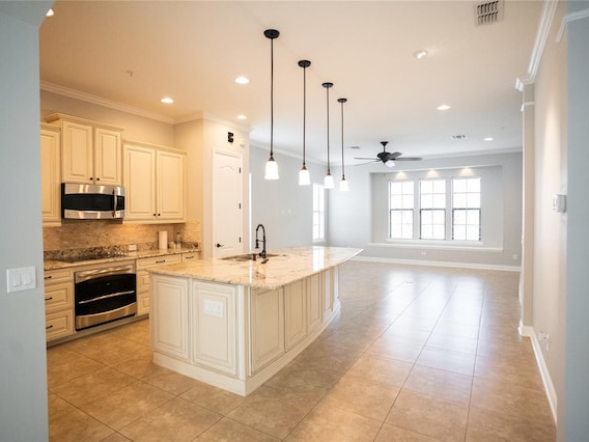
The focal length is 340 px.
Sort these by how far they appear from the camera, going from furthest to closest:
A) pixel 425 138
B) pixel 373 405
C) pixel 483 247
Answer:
pixel 483 247 > pixel 425 138 > pixel 373 405

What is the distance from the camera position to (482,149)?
8013mm

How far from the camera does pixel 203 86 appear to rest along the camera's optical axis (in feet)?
13.3

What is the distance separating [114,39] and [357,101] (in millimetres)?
2872

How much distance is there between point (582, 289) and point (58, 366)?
13.7ft

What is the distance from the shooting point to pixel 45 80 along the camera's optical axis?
3863mm

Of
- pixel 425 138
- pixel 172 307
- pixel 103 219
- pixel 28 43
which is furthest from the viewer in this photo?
pixel 425 138

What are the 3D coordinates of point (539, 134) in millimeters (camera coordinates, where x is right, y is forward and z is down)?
(2426, 3264, -856)

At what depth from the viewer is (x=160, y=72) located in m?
3.63

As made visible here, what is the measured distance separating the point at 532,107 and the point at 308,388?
3.81 metres

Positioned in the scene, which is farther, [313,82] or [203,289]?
[313,82]

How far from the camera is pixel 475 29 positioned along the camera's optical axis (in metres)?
2.76

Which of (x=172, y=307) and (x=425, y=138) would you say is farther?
(x=425, y=138)

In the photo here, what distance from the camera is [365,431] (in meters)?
2.19

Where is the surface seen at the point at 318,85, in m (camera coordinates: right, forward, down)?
(0.29, 4.00, -1.61)

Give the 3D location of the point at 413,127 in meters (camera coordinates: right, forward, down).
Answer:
(2.11, 5.91, -1.67)

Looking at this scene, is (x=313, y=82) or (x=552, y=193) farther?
(x=313, y=82)

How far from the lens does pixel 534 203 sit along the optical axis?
3.58 m

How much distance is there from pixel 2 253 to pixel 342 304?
4.38 metres

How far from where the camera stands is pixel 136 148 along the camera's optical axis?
4.69 meters

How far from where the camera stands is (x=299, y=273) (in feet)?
9.23

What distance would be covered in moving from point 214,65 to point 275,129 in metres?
2.72

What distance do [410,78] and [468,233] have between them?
6.40 m
